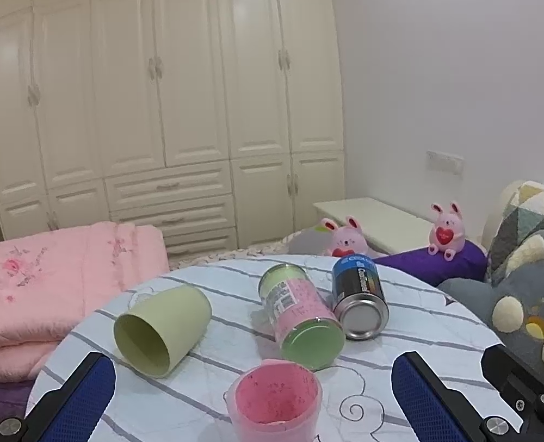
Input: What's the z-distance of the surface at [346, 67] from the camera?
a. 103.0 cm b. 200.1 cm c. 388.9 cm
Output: b
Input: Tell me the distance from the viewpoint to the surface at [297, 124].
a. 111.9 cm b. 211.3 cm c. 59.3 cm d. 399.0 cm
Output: b
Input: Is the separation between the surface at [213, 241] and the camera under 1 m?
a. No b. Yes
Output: a
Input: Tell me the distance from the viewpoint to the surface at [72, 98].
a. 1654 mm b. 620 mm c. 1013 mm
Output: a
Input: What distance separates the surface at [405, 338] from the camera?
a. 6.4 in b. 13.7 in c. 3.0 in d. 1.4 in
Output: b
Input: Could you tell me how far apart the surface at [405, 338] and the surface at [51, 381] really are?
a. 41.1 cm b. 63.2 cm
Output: a
